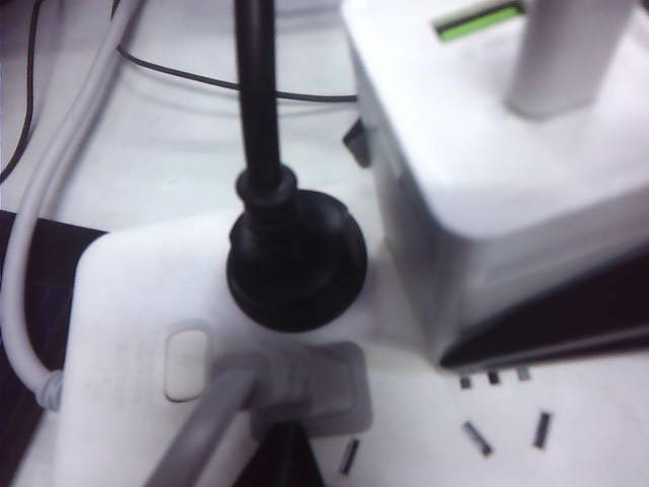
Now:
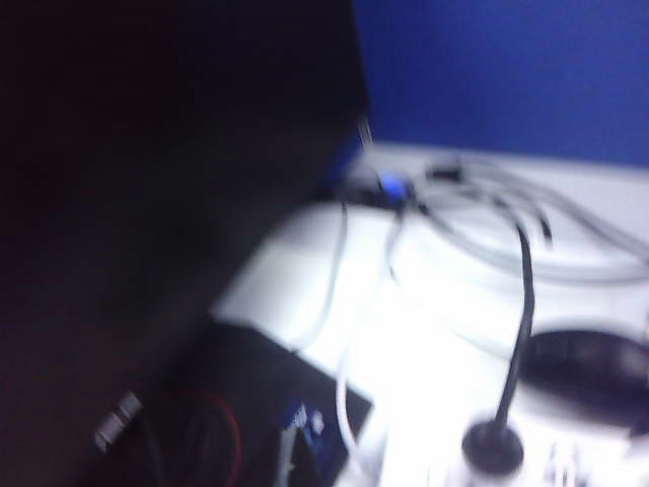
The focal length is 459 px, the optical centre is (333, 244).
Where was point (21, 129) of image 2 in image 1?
out of view
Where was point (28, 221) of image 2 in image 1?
out of view
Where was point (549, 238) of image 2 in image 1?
out of view
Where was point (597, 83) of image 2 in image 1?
out of view
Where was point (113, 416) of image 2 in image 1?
out of view
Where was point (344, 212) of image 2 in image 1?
out of view
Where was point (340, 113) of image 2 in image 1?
out of view
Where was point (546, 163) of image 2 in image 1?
out of view
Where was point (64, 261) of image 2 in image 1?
out of view
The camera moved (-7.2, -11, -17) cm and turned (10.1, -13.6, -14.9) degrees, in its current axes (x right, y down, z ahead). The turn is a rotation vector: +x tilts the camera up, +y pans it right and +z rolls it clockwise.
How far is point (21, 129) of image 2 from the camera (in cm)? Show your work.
Same point in image 1: out of view, so can't triangulate
Depth: about 17.5 cm
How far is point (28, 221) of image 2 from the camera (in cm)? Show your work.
Same point in image 1: out of view, so can't triangulate
Depth: about 18.6 cm
